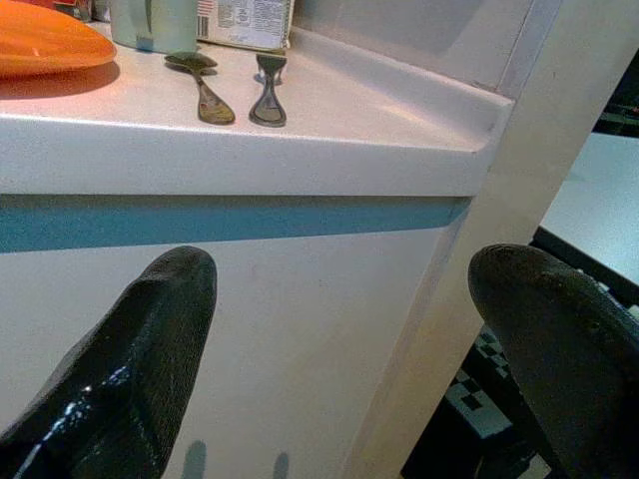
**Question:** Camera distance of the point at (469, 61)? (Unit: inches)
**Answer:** 12.2in.

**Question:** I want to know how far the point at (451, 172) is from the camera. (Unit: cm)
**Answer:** 28.8cm.

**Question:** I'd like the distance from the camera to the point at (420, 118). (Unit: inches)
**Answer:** 13.2in.

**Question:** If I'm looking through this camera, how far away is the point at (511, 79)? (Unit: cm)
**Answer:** 28.0cm.

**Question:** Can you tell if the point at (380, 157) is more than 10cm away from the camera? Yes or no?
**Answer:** Yes.

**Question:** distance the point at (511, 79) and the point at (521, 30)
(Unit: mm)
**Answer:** 31mm.

